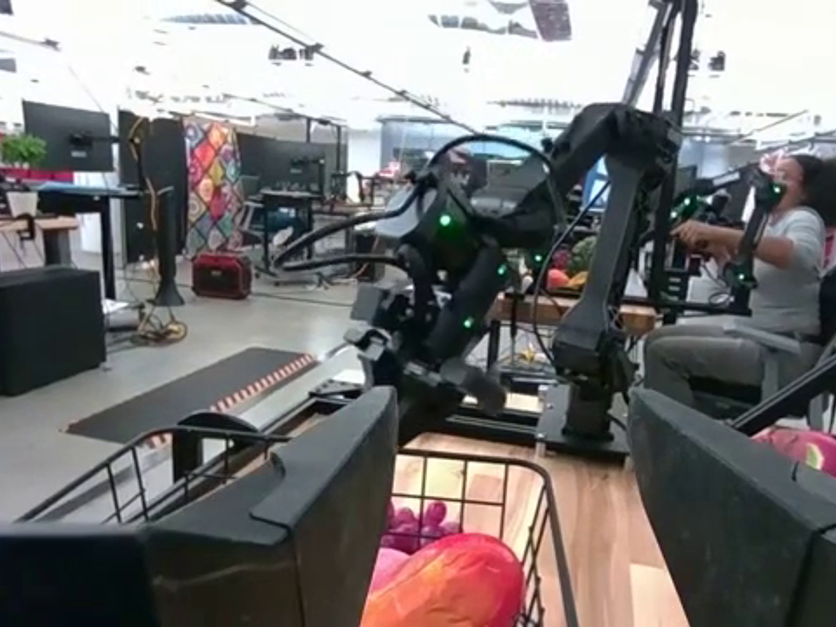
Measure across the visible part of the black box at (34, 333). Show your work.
True size ~ 58.6 cm
Edges: (27, 271), (41, 385)
Apparent size = sqrt((41 - 27)**2 + (385 - 271)**2) = 115 px
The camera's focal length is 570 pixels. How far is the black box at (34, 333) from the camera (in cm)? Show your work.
Distance = focal length * true size / apparent size = 570 * 58.6 / 115 = 290.5 cm
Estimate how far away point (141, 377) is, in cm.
309.2
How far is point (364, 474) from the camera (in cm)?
8.3
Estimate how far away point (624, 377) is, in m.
0.67
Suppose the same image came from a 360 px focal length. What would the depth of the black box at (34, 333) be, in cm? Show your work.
Distance = focal length * true size / apparent size = 360 * 58.6 / 115 = 183.4 cm
